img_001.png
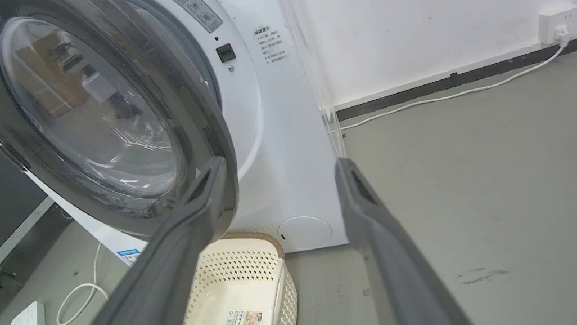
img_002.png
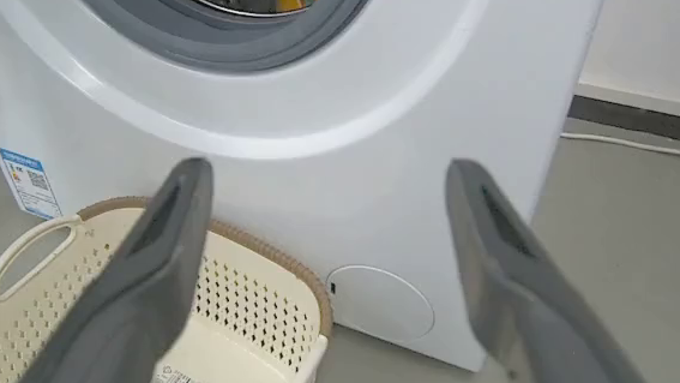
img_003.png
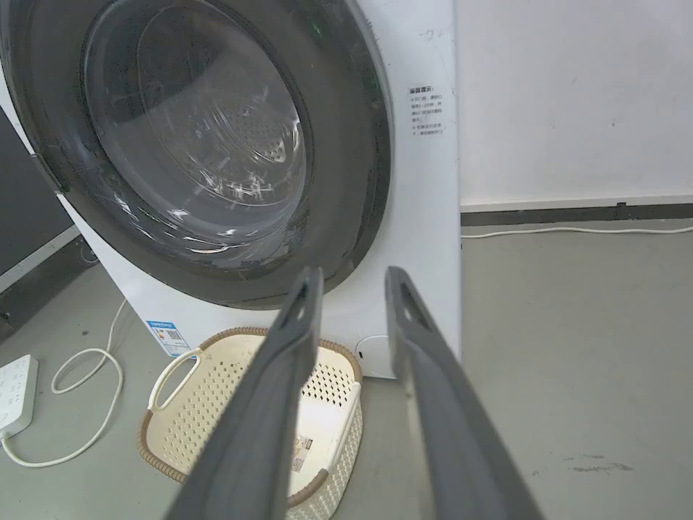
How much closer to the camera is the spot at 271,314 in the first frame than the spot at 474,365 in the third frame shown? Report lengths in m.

0.24

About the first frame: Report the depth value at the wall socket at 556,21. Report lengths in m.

0.78

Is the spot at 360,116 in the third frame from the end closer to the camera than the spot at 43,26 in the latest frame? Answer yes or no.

No.

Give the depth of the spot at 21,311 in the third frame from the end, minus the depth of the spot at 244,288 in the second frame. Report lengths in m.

0.25

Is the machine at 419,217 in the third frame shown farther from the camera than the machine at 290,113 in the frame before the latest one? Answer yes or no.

No.

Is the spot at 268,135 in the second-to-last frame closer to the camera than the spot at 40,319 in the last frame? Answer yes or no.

Yes.

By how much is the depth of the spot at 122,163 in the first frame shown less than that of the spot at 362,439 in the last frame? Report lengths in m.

0.08

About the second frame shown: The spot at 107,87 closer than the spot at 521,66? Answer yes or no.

No.

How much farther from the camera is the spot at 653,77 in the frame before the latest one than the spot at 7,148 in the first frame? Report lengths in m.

0.47

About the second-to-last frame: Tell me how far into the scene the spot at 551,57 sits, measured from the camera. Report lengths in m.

0.37

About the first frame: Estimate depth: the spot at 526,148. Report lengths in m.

0.66

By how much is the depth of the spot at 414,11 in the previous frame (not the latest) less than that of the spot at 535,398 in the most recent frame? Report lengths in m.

0.17

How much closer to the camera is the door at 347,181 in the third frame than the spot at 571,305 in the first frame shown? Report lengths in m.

0.07

